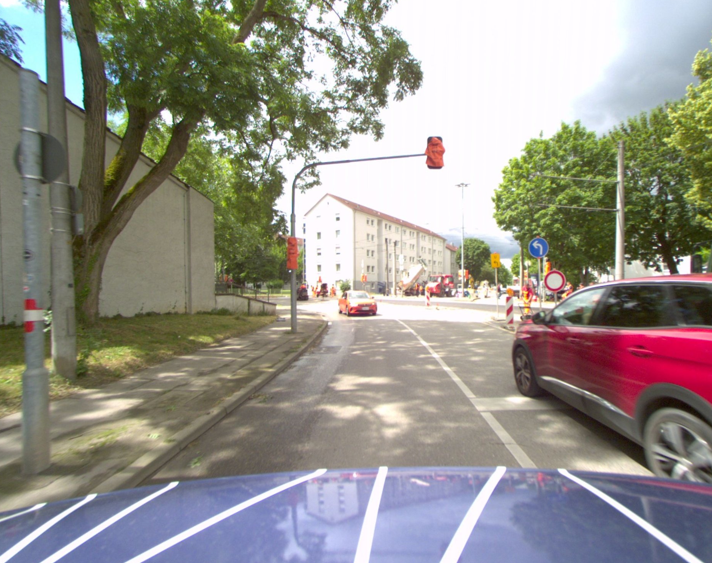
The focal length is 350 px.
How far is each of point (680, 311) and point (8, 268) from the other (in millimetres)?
12298

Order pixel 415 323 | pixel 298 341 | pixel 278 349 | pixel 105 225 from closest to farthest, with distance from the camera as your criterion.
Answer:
pixel 105 225 → pixel 278 349 → pixel 298 341 → pixel 415 323

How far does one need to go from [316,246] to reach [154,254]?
49.1m

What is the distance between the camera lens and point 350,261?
187ft

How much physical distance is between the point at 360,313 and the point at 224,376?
1288 centimetres

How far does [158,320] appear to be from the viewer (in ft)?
38.8

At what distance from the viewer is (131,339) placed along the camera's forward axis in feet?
26.9

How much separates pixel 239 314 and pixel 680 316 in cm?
1495

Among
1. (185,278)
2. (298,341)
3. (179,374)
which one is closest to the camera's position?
(179,374)

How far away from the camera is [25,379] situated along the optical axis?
5.49 meters

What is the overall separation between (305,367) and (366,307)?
11.8 metres

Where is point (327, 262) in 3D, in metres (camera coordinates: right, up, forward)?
(-4.49, 3.14, 59.63)

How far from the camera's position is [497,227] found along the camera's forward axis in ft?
98.5

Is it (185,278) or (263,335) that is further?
(185,278)

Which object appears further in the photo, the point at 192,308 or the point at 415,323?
the point at 415,323

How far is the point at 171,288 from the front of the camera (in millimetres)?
12758

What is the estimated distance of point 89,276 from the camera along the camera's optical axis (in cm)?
793

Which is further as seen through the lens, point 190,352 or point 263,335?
point 263,335

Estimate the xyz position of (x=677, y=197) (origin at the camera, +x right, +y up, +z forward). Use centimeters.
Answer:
(2637, 686, 2669)

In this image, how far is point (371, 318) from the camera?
18.7m

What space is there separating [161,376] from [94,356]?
45.0 inches

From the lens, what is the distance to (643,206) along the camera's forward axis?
24695 mm

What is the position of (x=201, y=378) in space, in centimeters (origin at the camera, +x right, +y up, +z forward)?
(-278, -177, 655)
